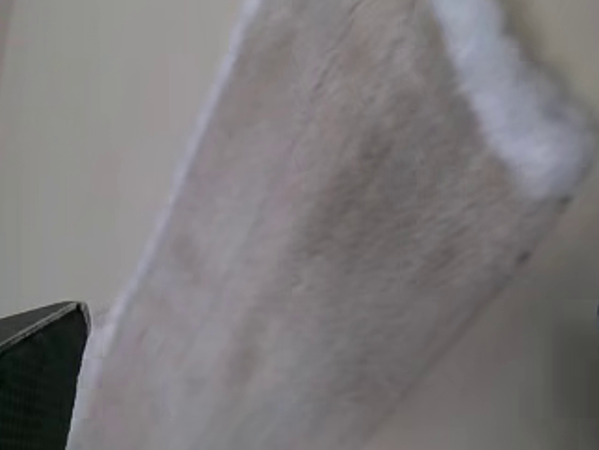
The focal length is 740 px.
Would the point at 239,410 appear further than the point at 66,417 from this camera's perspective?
Yes

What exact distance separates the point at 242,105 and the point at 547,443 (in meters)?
0.123

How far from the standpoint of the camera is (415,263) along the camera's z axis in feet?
0.466

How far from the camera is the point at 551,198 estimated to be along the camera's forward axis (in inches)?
4.63

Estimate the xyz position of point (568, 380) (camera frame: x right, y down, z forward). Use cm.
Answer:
(4.1, 2.4, 11.2)

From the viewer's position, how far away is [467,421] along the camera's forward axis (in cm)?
13.0

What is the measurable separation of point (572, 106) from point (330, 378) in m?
0.081

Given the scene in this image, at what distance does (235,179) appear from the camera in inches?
8.03

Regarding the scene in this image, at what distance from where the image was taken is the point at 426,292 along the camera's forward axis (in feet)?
0.458

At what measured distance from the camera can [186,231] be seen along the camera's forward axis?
22.9cm

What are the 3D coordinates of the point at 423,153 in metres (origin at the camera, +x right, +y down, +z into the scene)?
(0.023, -0.013, 0.141)

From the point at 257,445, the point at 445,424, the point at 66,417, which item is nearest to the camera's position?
the point at 66,417

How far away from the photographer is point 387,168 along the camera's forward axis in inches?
5.87

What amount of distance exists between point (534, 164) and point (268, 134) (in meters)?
0.084

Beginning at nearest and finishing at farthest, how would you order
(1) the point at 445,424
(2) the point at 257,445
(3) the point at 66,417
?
(3) the point at 66,417
(1) the point at 445,424
(2) the point at 257,445

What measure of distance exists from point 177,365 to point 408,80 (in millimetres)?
130

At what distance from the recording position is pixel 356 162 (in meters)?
0.158

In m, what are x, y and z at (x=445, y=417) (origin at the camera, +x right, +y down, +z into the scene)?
(0.027, 0.036, 0.135)

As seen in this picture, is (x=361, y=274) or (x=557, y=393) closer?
(x=557, y=393)

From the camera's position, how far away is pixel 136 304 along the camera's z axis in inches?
10.34

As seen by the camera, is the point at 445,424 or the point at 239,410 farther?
the point at 239,410

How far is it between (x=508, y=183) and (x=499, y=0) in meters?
0.031

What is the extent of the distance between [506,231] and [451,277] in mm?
15
